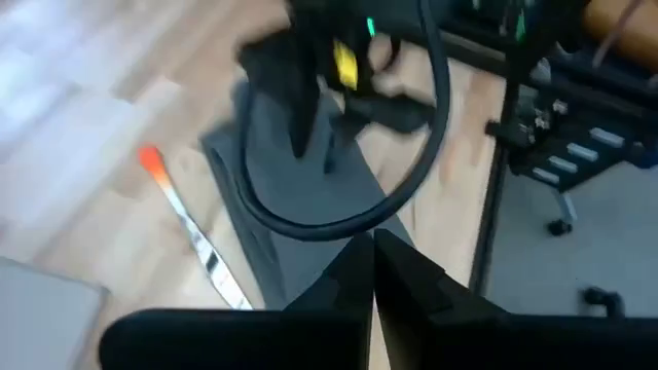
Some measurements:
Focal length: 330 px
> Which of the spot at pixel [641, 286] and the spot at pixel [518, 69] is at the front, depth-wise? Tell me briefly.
Looks like the spot at pixel [518, 69].
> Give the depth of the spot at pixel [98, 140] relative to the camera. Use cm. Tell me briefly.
The depth is 39.8 centimetres.
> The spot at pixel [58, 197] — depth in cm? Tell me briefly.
About 36.0 centimetres from the camera.
